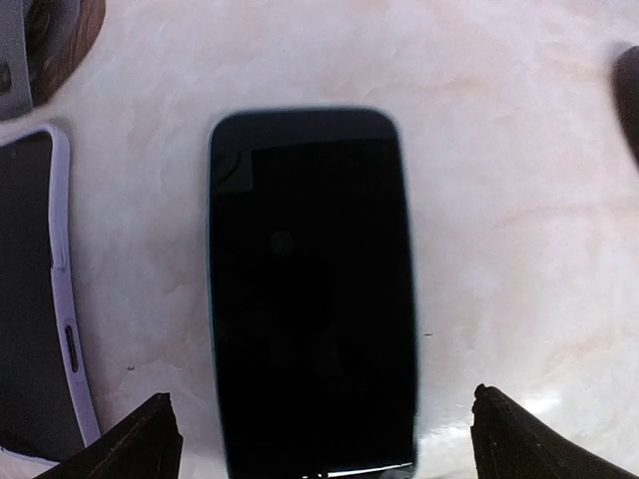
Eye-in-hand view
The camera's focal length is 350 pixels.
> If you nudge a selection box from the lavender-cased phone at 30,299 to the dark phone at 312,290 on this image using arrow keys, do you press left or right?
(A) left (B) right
B
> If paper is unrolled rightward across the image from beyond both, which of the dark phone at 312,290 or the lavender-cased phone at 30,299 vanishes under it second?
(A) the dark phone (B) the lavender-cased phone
A
